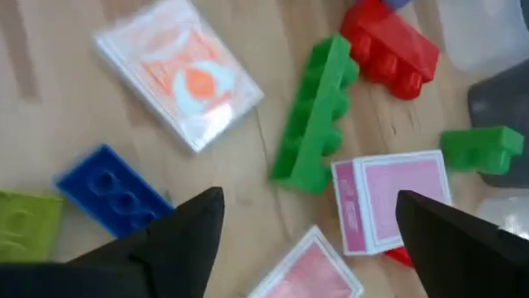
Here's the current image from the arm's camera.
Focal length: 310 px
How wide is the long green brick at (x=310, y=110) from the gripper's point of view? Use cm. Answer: Around 3.9 centimeters
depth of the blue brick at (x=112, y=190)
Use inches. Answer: Around 6.7 inches
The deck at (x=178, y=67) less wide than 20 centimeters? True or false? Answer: True
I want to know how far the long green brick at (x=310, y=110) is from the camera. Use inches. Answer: Around 9.0 inches
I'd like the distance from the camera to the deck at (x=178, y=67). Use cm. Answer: Around 19.8 centimeters
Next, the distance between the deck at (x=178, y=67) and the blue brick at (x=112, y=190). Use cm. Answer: Around 8.5 centimeters
